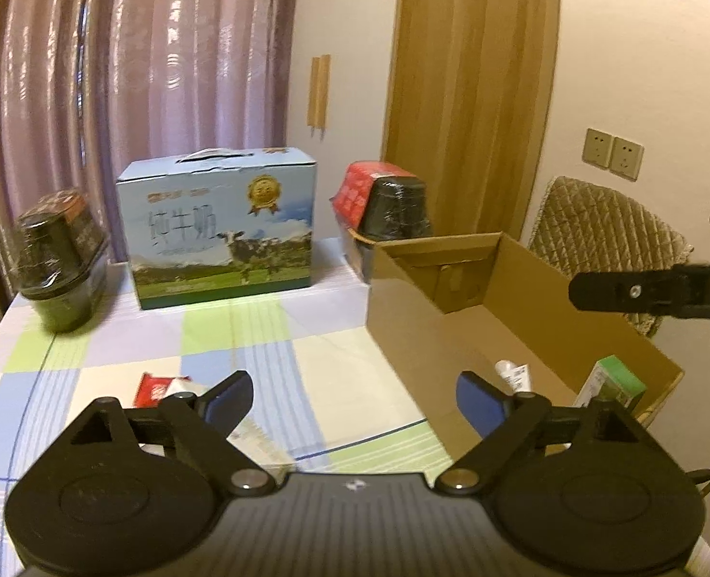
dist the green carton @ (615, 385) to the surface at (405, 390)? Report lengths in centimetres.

Roughly 23.4 centimeters.

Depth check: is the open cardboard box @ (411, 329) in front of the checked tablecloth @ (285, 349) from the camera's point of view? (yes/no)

Yes.

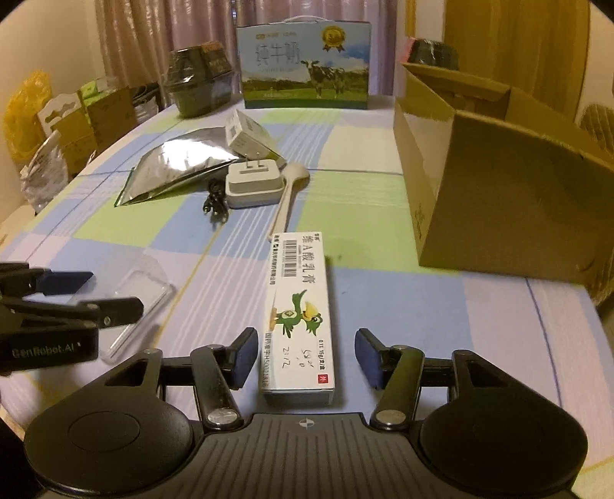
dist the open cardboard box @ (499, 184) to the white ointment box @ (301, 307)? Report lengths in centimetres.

Roughly 15.2 centimeters.

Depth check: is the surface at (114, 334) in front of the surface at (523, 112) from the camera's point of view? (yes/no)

Yes.

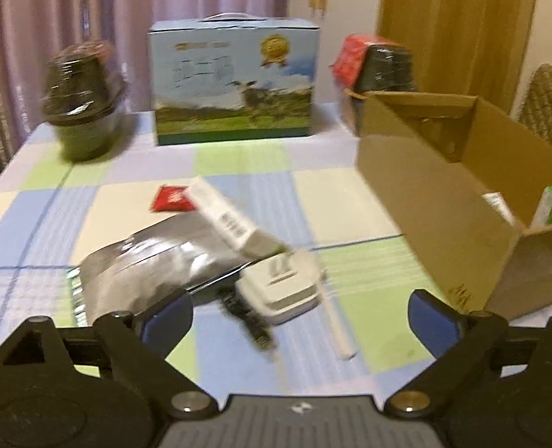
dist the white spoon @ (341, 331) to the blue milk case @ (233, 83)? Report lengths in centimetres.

Roughly 42.3 centimeters.

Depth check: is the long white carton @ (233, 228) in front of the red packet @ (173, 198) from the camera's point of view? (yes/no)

Yes.

